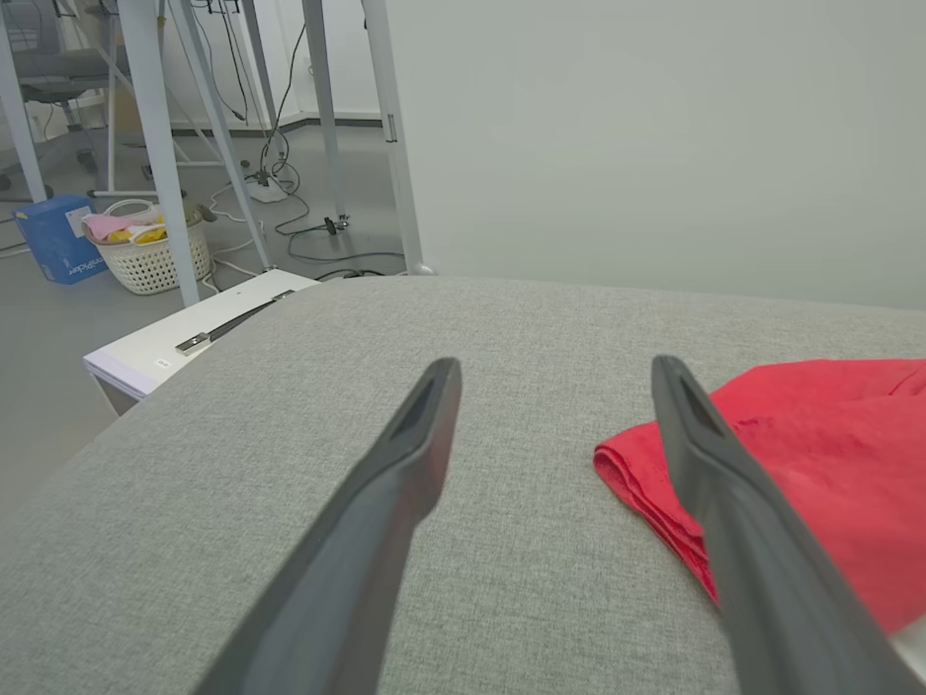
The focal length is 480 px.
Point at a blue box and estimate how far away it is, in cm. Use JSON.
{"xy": [46, 220], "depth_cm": 115.6}
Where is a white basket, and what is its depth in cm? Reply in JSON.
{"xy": [138, 263], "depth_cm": 113.3}
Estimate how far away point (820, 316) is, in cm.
37.7
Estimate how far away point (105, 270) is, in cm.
130.8
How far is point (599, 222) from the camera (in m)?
0.64
